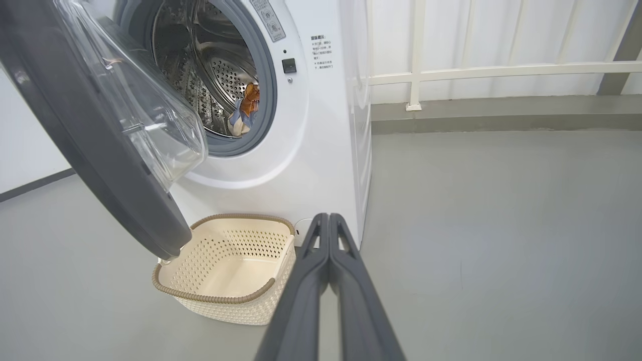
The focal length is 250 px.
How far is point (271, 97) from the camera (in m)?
0.43
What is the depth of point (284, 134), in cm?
47.4
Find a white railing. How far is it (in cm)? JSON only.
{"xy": [501, 70], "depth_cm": 101.3}
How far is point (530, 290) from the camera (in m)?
0.48
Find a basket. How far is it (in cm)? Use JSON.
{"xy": [226, 271], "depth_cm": 63.4}
